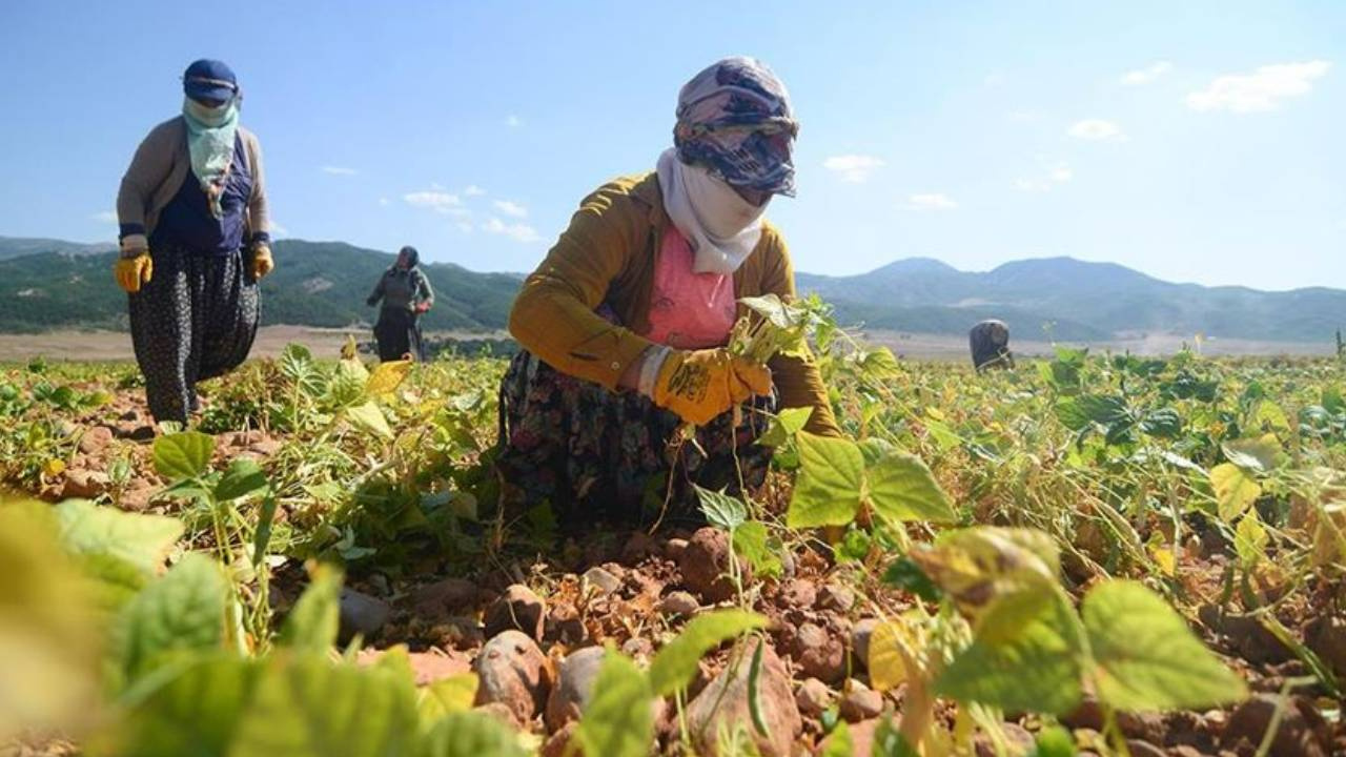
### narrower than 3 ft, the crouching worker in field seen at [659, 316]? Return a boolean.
true

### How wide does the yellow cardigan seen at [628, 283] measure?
around 1.7 ft

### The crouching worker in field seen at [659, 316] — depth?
around 6.3 ft

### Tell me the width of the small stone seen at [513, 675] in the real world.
around 0.3 ft

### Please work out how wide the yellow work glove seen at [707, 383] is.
around 0.4 ft

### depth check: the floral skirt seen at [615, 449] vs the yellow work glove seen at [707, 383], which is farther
the floral skirt

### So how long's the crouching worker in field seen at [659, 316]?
around 2.9 ft

